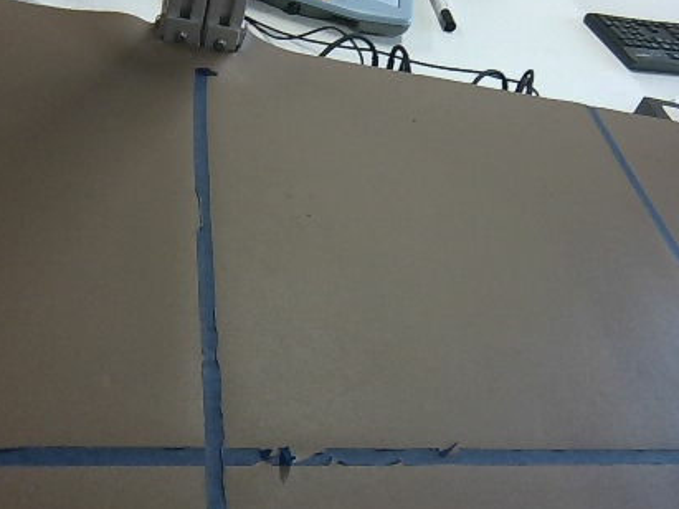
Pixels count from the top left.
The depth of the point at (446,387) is 470 millimetres.
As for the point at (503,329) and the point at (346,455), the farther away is the point at (503,329).
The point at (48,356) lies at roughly 407 millimetres from the camera.
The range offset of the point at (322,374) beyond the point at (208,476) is 63 millimetres.
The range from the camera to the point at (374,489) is 408 millimetres.
